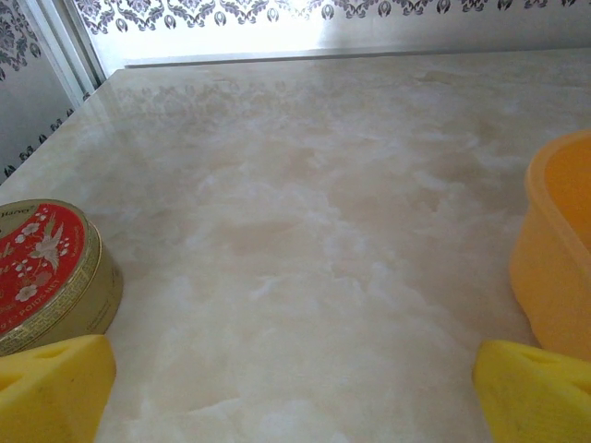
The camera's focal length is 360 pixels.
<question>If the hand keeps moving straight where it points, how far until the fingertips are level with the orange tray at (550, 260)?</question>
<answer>roughly 1.7 in</answer>
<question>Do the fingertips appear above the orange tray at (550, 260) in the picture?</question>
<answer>no</answer>
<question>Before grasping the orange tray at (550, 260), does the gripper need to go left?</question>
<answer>no</answer>
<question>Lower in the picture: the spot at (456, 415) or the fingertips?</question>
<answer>the spot at (456, 415)</answer>
